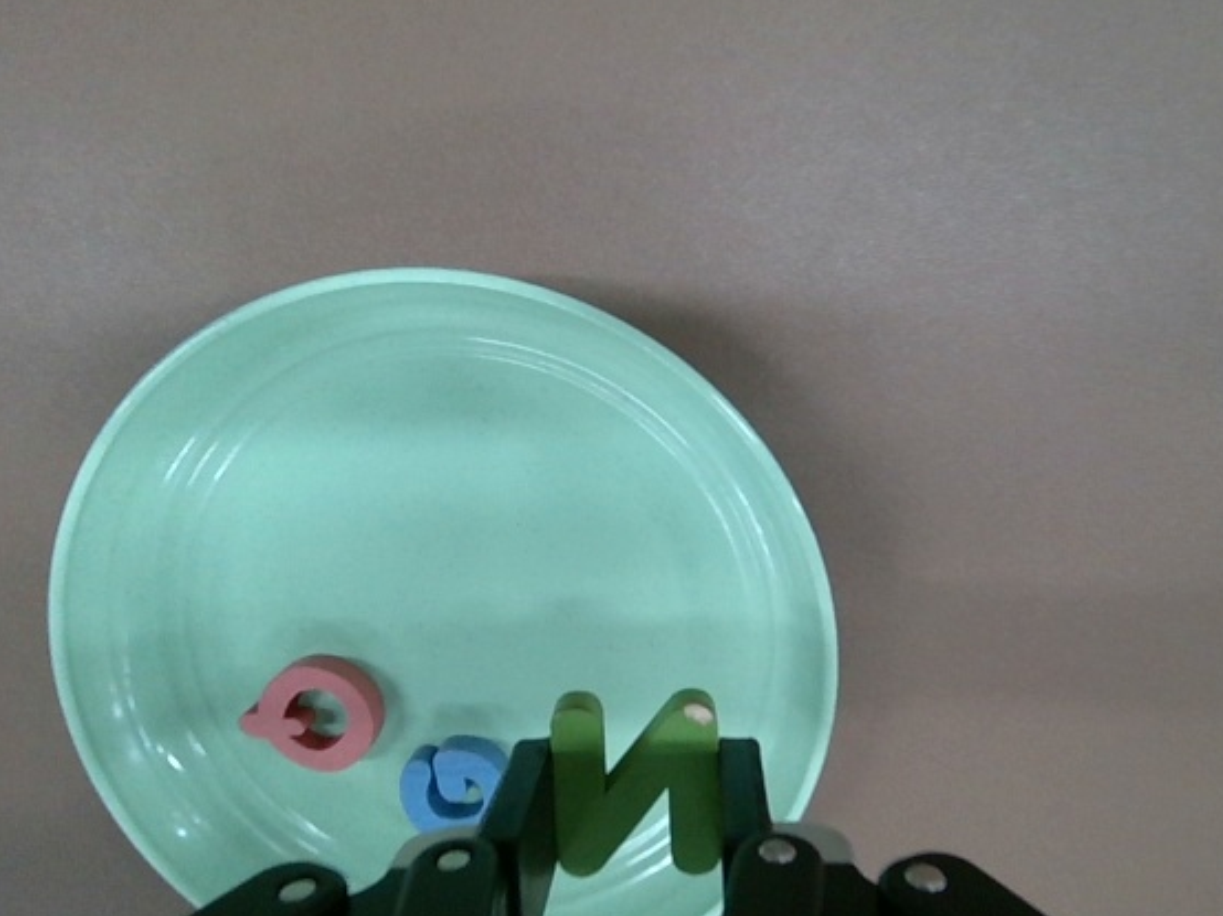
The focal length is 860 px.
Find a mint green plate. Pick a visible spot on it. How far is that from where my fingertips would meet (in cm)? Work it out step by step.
Where the fingertips would meet: at (635, 784), depth: about 16.4 cm
Mint green plate: at (444, 480), depth: about 22.6 cm
Ahead = object depth - fingertip depth = 22.6 - 16.4 = 6.2 cm
Right of the fingertips: about -5.4 cm
Down from the fingertips: about -5.8 cm
Distance = sqrt(ahead^2 + right^2 + down^2) = sqrt(6.2^2 + (-5.4)^2 + (-5.8)^2) = 10.1 cm
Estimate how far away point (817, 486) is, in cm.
22.7
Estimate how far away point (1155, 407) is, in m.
0.220
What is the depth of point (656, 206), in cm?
21.4
